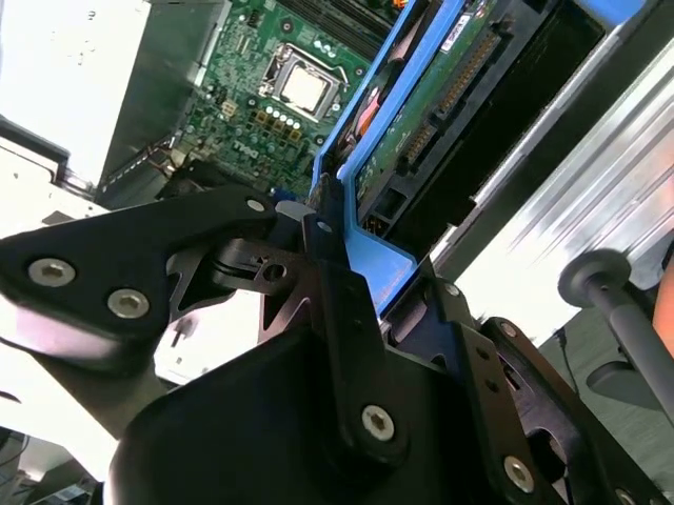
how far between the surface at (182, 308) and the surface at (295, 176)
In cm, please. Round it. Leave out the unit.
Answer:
35
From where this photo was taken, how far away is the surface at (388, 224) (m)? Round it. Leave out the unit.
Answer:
0.13
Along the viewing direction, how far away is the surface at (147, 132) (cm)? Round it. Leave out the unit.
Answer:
35
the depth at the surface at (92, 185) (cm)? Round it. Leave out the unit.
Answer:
30
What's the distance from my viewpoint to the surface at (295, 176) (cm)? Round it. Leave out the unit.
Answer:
44
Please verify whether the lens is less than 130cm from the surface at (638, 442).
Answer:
no
